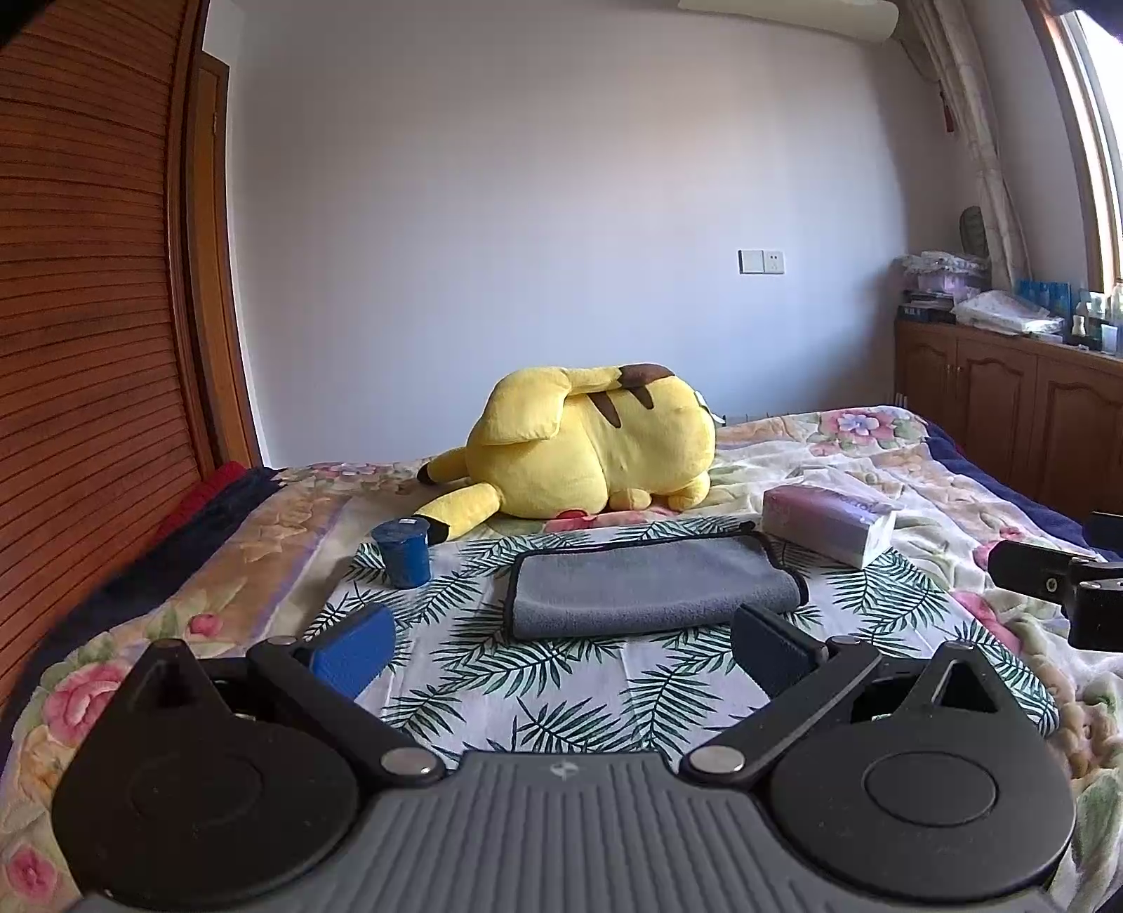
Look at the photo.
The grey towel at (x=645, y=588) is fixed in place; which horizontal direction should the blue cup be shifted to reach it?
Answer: right
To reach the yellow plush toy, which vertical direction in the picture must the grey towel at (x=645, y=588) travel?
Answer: up
